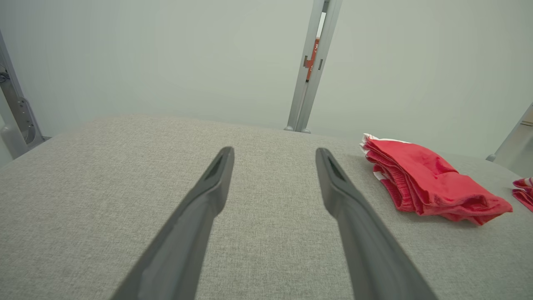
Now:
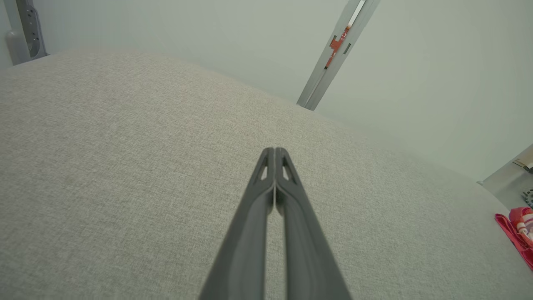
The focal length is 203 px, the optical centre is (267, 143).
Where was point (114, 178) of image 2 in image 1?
[108, 260]
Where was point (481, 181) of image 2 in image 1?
[494, 154]
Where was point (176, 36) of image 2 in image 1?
[159, 92]
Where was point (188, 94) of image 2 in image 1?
[174, 151]
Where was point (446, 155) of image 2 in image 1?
[449, 137]
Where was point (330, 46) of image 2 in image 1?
[304, 65]
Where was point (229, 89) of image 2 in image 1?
[214, 134]
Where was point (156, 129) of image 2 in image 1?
[145, 197]
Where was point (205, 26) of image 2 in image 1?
[184, 77]
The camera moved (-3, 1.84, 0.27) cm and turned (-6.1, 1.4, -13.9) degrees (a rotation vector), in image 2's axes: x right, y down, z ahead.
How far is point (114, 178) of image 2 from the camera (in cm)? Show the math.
Same point in image 1: (108, 260)
Lens distortion: too large to triangulate
Estimated depth ~ 17.8 cm
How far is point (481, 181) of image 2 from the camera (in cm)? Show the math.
Same point in image 1: (494, 154)
Lens distortion: too large to triangulate
Estimated depth ~ 93.5 cm
